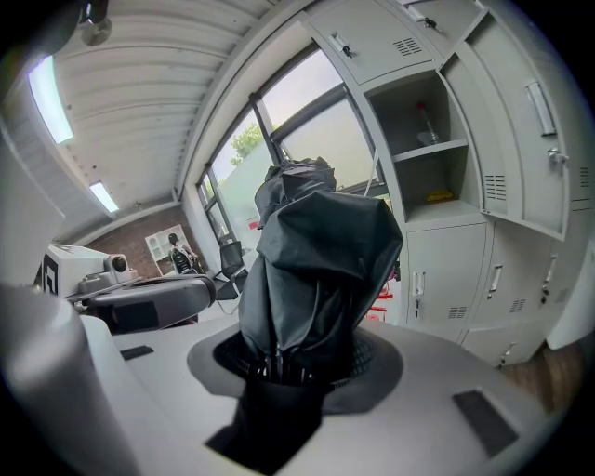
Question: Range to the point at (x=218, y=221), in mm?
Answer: 2846mm

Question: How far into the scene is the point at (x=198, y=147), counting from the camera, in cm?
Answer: 176.5cm

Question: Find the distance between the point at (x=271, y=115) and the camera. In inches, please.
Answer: 49.4in

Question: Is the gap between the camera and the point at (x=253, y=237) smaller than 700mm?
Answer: No

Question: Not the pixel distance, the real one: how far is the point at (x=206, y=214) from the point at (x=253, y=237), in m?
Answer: 2.510m

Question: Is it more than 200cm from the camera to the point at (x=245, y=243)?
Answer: No

